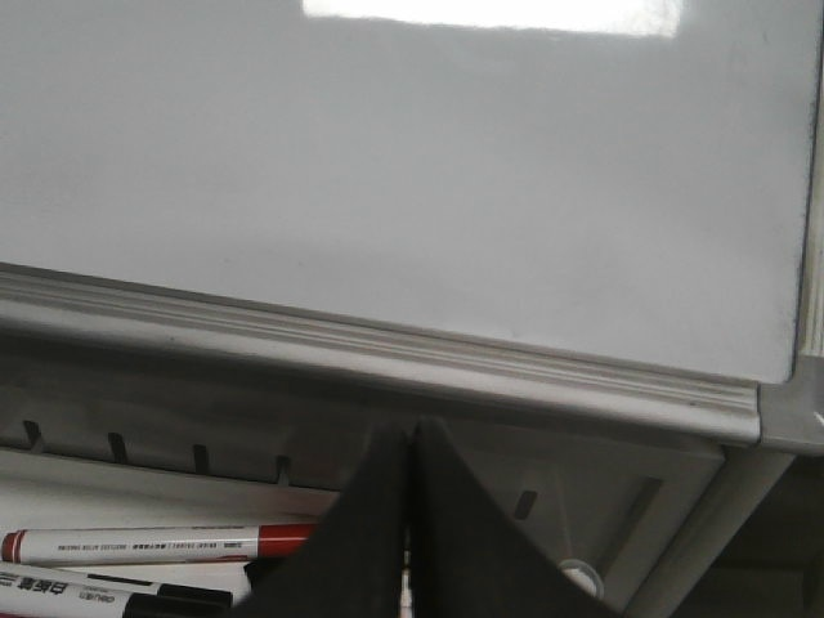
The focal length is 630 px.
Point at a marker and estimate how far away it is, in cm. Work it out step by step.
Position in the image: (201, 543)
Edges: (157, 528), (158, 561)
Size in pixels = √((158 - 157)² + (561 - 528)²) = 33 px
True size ≈ 1.4 cm
Depth = focal length × true size / size in pixels = 630 × 1.4 / 33 = 26.7 cm
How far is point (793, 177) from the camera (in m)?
0.212
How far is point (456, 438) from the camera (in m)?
0.261
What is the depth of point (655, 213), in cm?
21.0
